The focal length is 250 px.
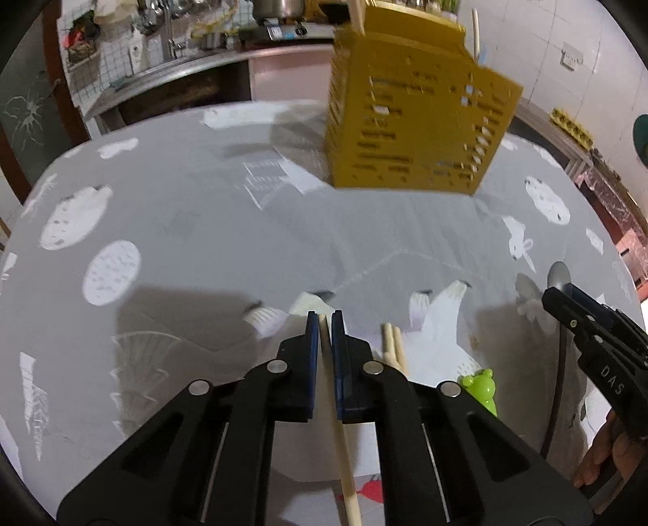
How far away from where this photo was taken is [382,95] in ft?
0.455

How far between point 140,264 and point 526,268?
31.9cm

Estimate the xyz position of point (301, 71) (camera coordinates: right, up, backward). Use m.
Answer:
(-0.097, 0.794, -0.850)

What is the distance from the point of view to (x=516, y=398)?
110mm

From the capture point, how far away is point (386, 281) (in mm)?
156

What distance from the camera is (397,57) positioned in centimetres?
11.4

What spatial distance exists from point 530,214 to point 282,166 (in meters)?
0.281

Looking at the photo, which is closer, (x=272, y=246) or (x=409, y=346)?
(x=409, y=346)

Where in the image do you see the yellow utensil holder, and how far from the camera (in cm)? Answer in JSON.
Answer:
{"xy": [413, 121], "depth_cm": 15.7}

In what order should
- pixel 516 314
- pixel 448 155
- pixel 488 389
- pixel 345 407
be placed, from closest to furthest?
pixel 345 407 → pixel 488 389 → pixel 516 314 → pixel 448 155

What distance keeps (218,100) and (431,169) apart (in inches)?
37.62

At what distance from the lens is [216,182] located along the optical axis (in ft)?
0.644

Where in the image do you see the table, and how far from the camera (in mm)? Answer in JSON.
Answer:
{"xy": [203, 227], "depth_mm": 170}

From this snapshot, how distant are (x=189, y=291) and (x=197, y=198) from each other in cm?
8.6

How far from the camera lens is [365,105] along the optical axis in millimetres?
146

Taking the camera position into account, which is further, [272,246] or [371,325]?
[272,246]

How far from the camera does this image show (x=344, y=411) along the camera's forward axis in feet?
0.202

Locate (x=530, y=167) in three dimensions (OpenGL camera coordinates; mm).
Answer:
(339, 148, -285)

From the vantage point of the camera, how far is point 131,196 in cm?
18.3
